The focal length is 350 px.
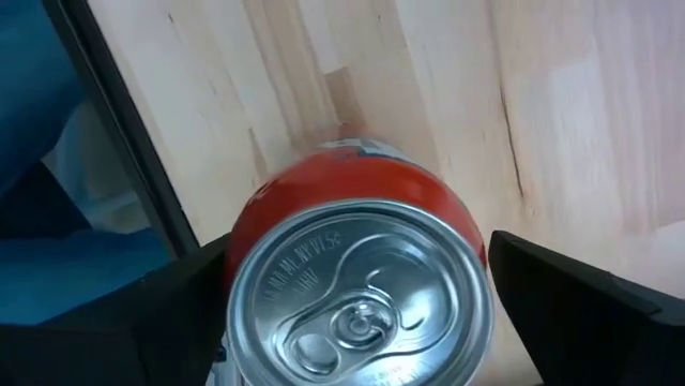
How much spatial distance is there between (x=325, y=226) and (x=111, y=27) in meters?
0.172

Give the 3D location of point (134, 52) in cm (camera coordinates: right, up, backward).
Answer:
(-10.4, 7.2, -17.3)

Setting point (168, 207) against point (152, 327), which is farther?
point (168, 207)

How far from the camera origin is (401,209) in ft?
0.239

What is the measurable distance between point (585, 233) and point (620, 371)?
15.6 centimetres

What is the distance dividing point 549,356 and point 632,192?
0.158m

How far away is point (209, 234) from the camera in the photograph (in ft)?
0.651

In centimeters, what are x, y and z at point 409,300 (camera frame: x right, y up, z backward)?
(1.5, -2.4, -7.9)

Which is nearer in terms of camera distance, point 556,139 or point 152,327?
point 152,327

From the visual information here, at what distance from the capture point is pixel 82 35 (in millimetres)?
173

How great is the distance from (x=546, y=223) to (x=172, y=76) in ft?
0.711

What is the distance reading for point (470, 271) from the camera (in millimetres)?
77

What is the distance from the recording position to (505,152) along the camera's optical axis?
185 millimetres

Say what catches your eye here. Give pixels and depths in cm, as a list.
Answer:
- red can [359, 295]: 7.7 cm

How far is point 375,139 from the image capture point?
184 mm

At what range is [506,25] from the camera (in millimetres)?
168

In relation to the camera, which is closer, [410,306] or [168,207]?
[410,306]

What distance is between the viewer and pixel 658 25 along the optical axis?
16.8 centimetres
